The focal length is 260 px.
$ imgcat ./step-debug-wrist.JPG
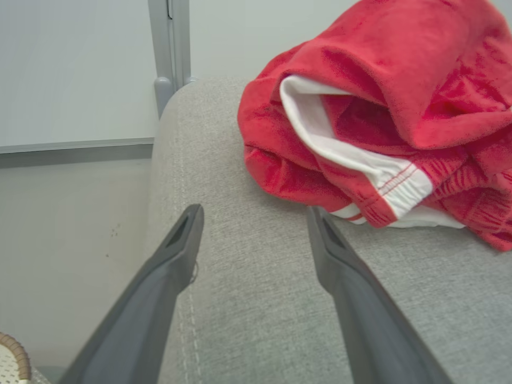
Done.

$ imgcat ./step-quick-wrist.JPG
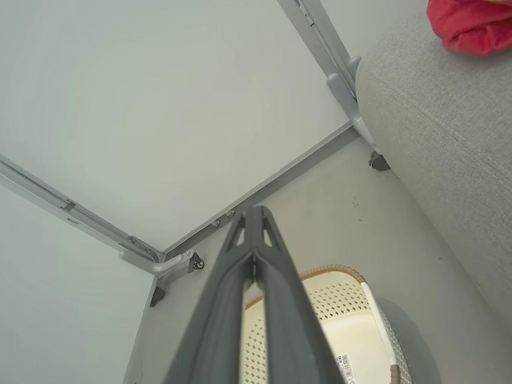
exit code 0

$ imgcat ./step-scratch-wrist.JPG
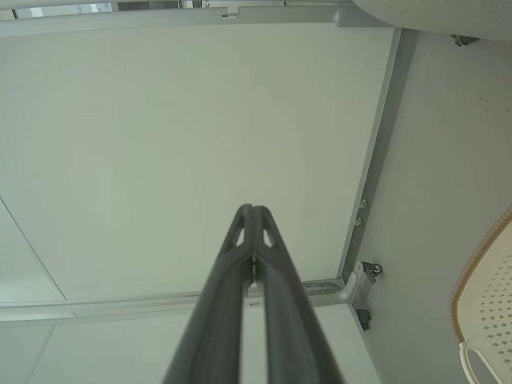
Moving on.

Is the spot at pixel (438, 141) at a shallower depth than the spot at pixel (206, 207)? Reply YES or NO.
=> YES
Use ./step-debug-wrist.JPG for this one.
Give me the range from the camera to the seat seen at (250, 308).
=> The camera is 5.5 inches from the seat seen at (250, 308).
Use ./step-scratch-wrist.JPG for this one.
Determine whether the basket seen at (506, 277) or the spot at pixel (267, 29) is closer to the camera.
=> The basket seen at (506, 277) is the nearer one.
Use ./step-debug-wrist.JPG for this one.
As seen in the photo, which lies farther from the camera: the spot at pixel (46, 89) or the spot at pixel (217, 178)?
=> I'd go with the spot at pixel (46, 89).
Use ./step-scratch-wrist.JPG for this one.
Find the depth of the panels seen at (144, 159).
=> The depth is 30.0 inches.
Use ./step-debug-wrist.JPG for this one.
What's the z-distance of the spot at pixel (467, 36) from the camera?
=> The camera is 4.9 inches from the spot at pixel (467, 36).
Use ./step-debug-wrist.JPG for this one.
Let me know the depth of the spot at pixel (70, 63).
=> Looks like 20.4 inches.
